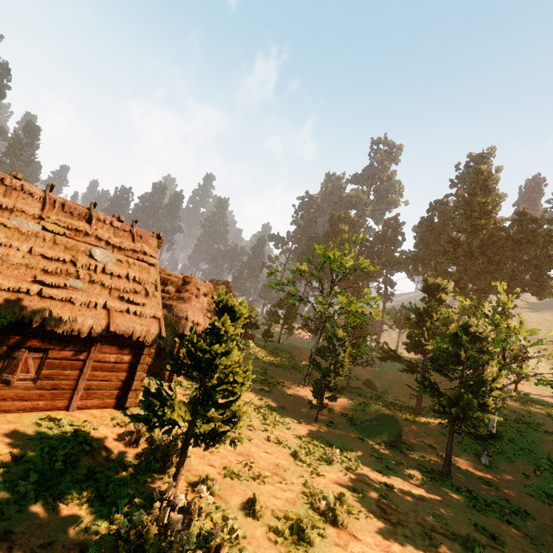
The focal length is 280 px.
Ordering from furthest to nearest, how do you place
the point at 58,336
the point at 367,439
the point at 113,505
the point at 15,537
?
the point at 367,439 → the point at 58,336 → the point at 113,505 → the point at 15,537

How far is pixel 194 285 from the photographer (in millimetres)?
19656

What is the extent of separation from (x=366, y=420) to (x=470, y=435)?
20.7ft

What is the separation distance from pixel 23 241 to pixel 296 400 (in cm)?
1911

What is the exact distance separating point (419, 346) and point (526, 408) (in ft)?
33.6

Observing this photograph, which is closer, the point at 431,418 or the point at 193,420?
the point at 193,420

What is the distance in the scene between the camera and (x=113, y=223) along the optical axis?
13.7 m

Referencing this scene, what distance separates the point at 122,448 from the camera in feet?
31.4

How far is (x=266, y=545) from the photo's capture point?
291 inches

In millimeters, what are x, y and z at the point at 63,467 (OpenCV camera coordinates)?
(-5973, 5343, 7754)

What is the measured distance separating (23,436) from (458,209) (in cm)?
5777

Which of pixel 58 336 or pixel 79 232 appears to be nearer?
pixel 58 336

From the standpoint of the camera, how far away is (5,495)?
654 cm

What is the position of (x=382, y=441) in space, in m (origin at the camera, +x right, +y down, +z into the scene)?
(6.61, 10.28, 17.27)

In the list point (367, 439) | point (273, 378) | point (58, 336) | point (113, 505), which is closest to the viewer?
point (113, 505)

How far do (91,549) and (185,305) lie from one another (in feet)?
42.1

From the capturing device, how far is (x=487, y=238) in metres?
41.8

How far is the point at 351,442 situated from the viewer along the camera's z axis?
1611 cm

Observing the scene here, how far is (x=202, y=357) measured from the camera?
8.24m

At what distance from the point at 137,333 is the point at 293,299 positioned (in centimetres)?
1900

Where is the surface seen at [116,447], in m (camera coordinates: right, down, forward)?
(-5.50, 5.85, 9.48)

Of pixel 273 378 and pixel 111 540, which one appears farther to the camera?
pixel 273 378

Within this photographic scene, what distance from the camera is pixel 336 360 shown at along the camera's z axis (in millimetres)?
20156
